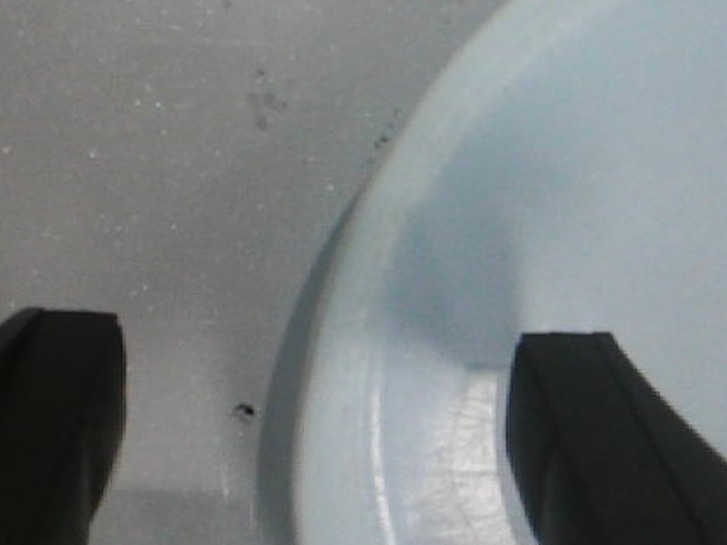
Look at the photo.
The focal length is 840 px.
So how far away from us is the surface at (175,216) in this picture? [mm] 137
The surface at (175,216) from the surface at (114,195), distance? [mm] 10
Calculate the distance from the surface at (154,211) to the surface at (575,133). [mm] 72
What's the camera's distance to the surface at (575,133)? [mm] 143
